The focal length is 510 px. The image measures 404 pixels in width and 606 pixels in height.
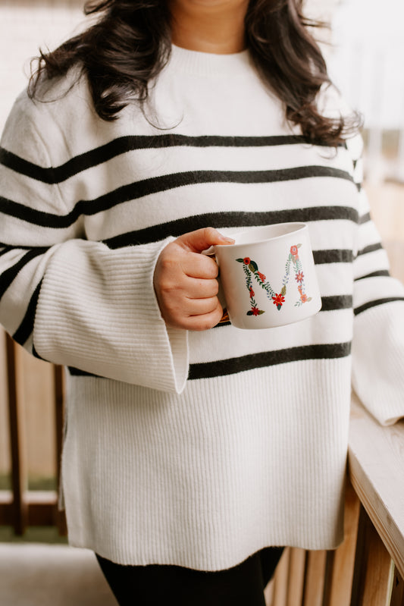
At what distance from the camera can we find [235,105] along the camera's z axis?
73 centimetres

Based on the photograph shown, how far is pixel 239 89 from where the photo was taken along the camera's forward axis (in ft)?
2.45

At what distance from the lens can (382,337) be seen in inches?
30.8

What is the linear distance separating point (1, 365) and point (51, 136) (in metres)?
1.53

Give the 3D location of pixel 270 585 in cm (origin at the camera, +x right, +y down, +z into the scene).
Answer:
(16, 65, 118)

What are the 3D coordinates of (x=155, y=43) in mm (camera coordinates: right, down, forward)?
(-66, -365, 716)

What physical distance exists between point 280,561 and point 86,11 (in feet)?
3.73

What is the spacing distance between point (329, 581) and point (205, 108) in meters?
0.81

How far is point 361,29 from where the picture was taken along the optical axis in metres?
2.04

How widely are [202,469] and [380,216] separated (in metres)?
1.75

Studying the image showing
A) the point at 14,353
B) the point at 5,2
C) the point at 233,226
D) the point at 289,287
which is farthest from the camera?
the point at 5,2

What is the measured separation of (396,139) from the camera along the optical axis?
220cm

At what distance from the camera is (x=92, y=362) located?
2.12 feet

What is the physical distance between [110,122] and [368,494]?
22.6 inches

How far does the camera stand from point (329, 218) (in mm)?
714

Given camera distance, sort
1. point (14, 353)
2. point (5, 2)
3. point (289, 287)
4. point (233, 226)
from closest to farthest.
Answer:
point (289, 287)
point (233, 226)
point (14, 353)
point (5, 2)

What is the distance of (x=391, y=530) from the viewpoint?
1.75 feet

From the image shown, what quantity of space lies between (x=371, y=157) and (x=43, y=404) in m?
1.71

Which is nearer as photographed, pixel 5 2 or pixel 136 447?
pixel 136 447

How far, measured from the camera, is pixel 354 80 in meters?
2.15

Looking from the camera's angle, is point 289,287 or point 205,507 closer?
point 289,287

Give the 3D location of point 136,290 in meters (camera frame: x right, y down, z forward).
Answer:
(-0.08, -0.02, 0.59)

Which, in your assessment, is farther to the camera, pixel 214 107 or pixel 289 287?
pixel 214 107
